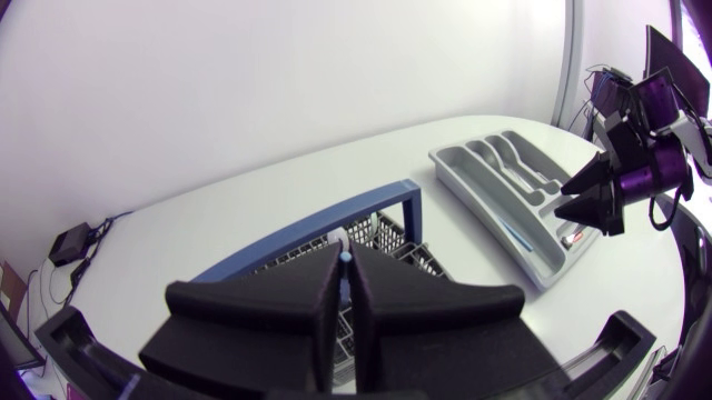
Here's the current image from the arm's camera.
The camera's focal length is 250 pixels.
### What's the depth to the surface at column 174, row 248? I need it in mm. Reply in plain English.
Somewhere near 446 mm.

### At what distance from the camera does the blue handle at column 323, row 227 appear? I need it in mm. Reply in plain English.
About 168 mm from the camera.

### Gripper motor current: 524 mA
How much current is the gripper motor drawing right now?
The gripper motor is drawing 524 mA.

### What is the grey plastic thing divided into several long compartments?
A cutlery tray

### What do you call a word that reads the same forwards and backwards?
A word that reads the same in both directions is called a palindrome.

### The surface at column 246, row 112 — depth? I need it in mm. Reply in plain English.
Approximately 565 mm.

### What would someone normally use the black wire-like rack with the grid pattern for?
It is normally used to hold dishes or utensils, such as during washing or drying.

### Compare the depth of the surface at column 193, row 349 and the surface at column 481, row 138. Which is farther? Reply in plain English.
I'd go with the surface at column 481, row 138.

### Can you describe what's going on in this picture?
A dark gripper reaches over a white table in front of a plain white wall. On the table are a sectioned organizer and a dark rack with a blue bar, while another robot arm comes in from the right. Some cables and a small black box sit at the far left.

